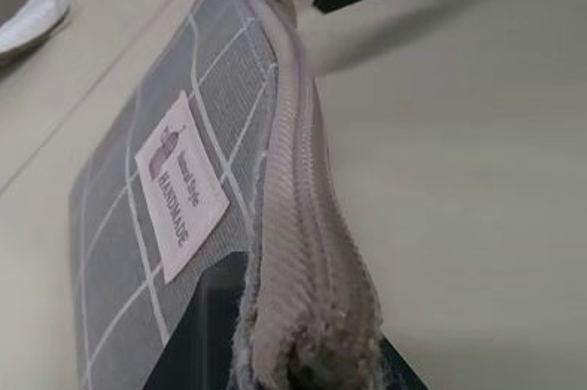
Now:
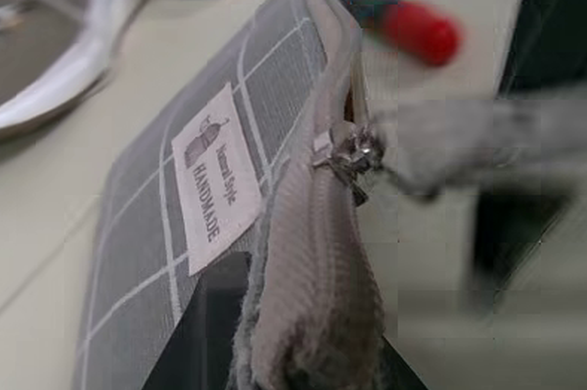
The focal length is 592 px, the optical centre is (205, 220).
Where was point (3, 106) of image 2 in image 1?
out of view
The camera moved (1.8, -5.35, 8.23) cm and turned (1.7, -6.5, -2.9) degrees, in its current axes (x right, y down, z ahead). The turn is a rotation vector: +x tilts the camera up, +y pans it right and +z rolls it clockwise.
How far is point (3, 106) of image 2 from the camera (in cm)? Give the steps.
Same point in image 1: out of view, so can't triangulate
Depth by eye ≈ 34.0 cm
